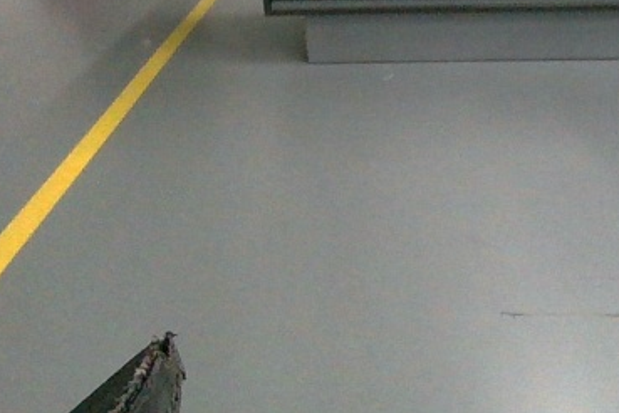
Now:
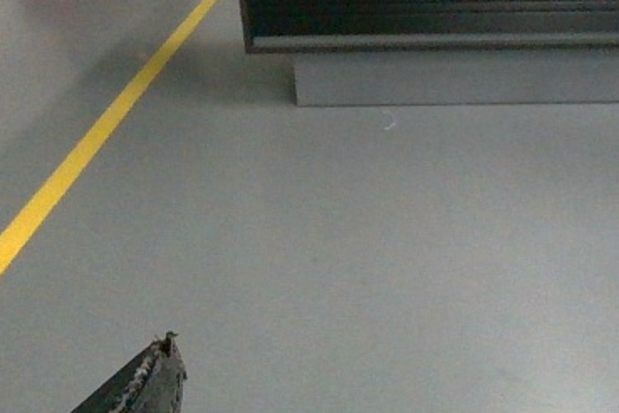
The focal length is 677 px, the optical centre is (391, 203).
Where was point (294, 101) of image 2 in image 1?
[306, 59]
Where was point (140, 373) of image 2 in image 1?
on the gripper
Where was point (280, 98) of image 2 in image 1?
[294, 56]
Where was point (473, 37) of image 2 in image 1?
[462, 2]
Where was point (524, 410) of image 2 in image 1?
[499, 271]
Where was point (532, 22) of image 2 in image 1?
out of view
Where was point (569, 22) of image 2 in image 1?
out of view
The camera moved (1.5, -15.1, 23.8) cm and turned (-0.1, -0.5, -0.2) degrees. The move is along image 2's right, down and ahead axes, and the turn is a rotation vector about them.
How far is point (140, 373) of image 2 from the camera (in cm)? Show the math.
In image 1: it moves with the camera, so can't triangulate
Estimated depth ≈ 8.8 cm
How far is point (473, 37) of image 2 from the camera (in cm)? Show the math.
In image 1: (462, 2)
Lens distortion: small
Corrected for the turn = (462, 2) rotated by (0.1, 0.5, 0.2) degrees = (469, 1)
Disparity in y = 1 - 37 = -36 px
Pixels from centre = 1 - 203 = -202 px
Depth = (focal length × move down - pixels from centre × move ahead) / disparity = (677 × (-15.1) - (-202) × 23.8) / (-36) = (-10222.7 - (-4807.6)) / (-36) = -5415.1 / (-36) = 150.4 cm
